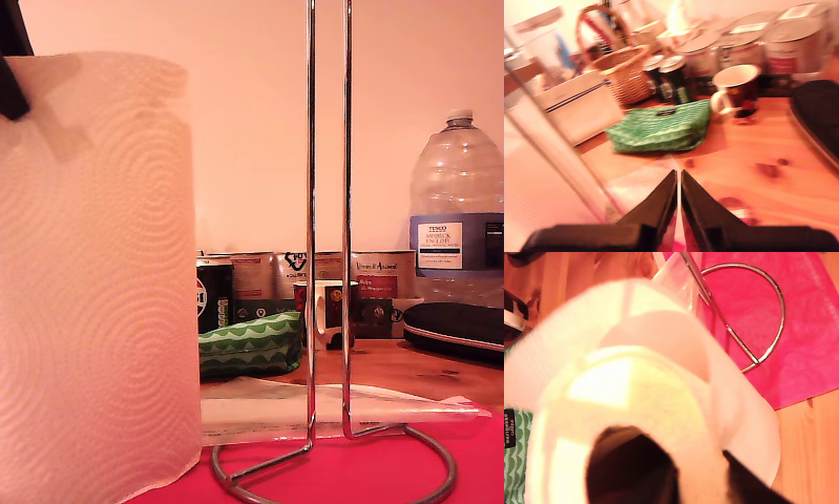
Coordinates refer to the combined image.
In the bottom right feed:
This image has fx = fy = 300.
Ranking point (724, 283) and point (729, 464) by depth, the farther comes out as point (724, 283).
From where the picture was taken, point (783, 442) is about 0.291 m away.
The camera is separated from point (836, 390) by 0.283 m.
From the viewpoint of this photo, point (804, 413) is 0.289 m away.
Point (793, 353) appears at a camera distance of 0.306 m.
